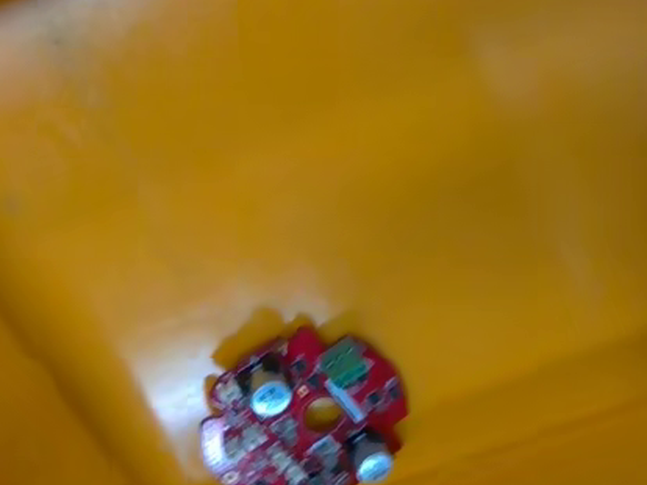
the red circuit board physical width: 0.093 m
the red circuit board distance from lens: 0.270 m
